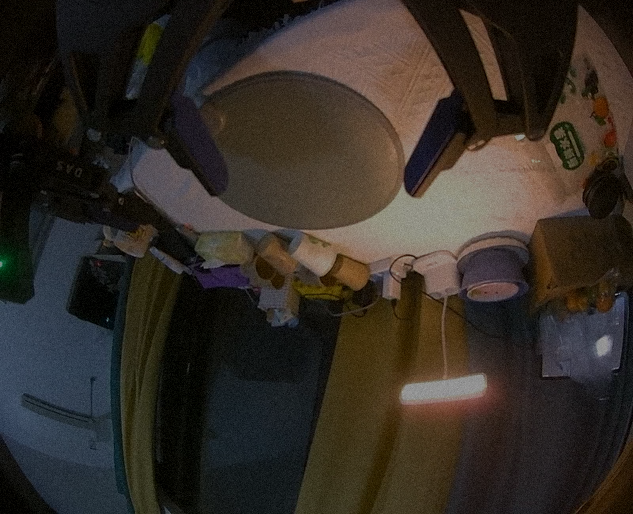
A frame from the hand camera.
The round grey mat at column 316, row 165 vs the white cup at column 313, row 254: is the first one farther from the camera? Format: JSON {"answer": false}
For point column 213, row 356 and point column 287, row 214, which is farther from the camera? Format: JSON {"answer": "point column 213, row 356"}
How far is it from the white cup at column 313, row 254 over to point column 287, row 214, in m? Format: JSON {"answer_m": 0.097}
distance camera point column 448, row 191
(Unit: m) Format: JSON {"answer_m": 0.316}
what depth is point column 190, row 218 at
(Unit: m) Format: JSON {"answer_m": 0.487}
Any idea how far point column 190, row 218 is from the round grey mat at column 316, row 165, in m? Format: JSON {"answer_m": 0.332}
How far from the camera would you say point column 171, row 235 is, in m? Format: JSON {"answer_m": 0.543}
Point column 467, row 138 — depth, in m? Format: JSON {"answer_m": 0.069}
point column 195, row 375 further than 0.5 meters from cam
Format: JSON {"answer": true}
